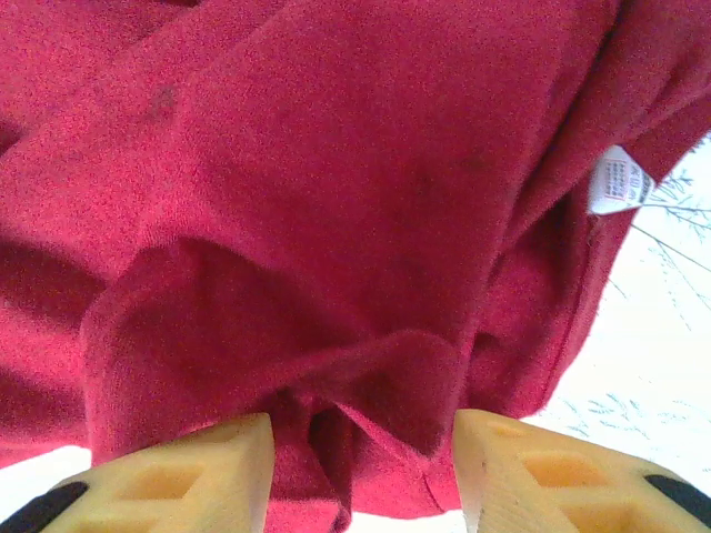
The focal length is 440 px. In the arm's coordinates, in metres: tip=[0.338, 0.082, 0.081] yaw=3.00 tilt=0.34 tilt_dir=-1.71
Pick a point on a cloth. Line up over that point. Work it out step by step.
Cloth: pixel (304, 211)
Where the gripper would land: (364, 425)
Gap right in the image ≈ -0.015 m
Gap up in the image ≈ 0.047 m
Image right, in the arm's axes = (cos(yaw), sin(yaw)) = (cos(3.00), sin(3.00)) = (-0.990, 0.141)
Image up, in the arm's axes = (-sin(yaw), cos(yaw)) = (-0.141, -0.990)
Move = gap right × image right + gap up × image up = -0.015 × (-0.990, 0.141) + 0.047 × (-0.141, -0.990) = (0.008, -0.049) m
New position = tip + move = (0.338, 0.082) + (0.008, -0.049) = (0.346, 0.033) m
Length of the move = √(0.008² + (-0.049)²) = 0.050 m
Already lined up (within 0.02 m)? 0.050 ≥ 0.02, so no
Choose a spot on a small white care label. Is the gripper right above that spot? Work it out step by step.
Small white care label: pixel (620, 185)
Where the gripper would land: (364, 425)
Gap right in the image ≈ 0.085 m
Gap up in the image ≈ 0.056 m
Image right, in the arm's axes = (cos(yaw), sin(yaw)) = (cos(3.00), sin(3.00)) = (-0.990, 0.141)
Image up, in the arm's axes = (-sin(yaw), cos(yaw)) = (-0.141, -0.990)
Move = gap right × image right + gap up × image up = 0.085 × (-0.990, 0.141) + 0.056 × (-0.141, -0.990) = (-0.092, -0.043) m
New position = tip + move = (0.338, 0.082) + (-0.092, -0.043) = (0.246, 0.039) m
Length of the move = √((-0.092)² + (-0.043)²) = 0.102 m
Lined up (within 0.02 m)? 0.102 ≥ 0.02, so no
